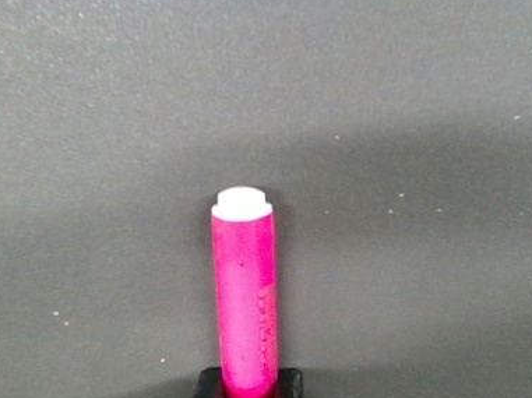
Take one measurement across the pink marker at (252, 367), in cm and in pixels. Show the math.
Real size ≈ 1.5 cm
Opposite edges: (223, 369), (277, 367)
Size in the image = sqrt((277 - 223)^2 + (369 - 367)^2) = 54 px
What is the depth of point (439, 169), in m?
0.142
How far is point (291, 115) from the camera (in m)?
0.138
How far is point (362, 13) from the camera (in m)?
0.132
